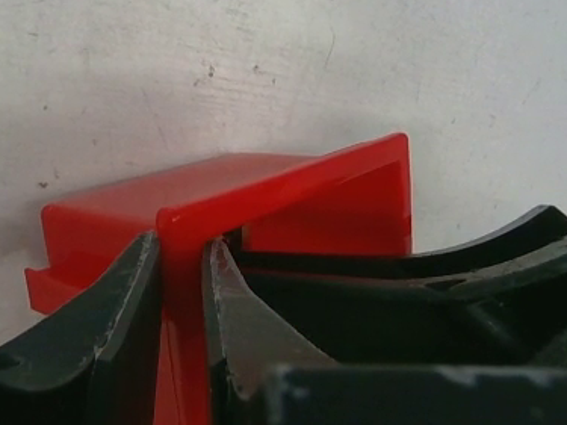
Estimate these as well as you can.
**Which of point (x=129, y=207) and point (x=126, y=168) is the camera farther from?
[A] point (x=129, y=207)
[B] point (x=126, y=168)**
[B]

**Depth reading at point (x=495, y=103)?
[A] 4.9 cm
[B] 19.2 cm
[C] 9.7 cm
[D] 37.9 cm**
[D]

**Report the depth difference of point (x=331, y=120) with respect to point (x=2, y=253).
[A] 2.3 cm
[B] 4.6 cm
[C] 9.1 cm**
[C]

